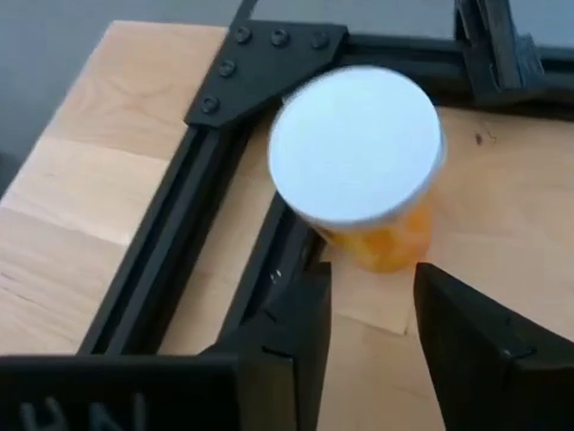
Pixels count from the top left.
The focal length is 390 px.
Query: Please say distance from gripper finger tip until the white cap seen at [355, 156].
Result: 1.5 in
